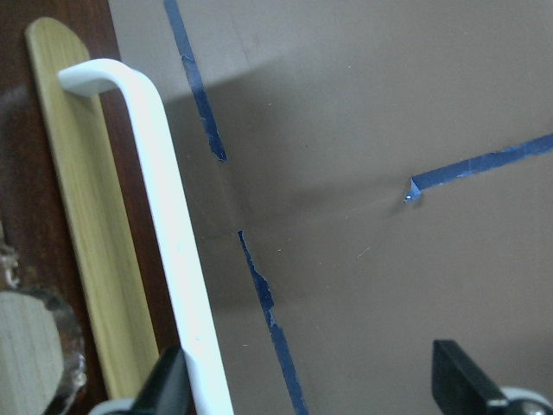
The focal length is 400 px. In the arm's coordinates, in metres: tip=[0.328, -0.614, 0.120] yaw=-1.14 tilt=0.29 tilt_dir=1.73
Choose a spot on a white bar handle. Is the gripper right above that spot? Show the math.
White bar handle: at (164, 217)
Where the gripper would land: (344, 289)
Error right in the picture ≈ -0.040 m
Error up in the picture ≈ 0.057 m
Picture right, in the arm's axes = (cos(yaw), sin(yaw)) = (cos(-1.14), sin(-1.14)) = (0.418, -0.909)
Picture up, in the arm's axes = (-sin(yaw), cos(yaw)) = (0.909, 0.418)
Move = error right * picture right + error up * picture up = -0.040 * (0.418, -0.909) + 0.057 * (0.909, 0.418) = (0.035, 0.060) m
Goal = tip + move = (0.328, -0.614) + (0.035, 0.060) = (0.363, -0.554) m
Length of the move = sqrt(0.035^2 + 0.060^2) = 0.069 m
Lined up (within 0.02 m)? 0.069 >= 0.02, so no
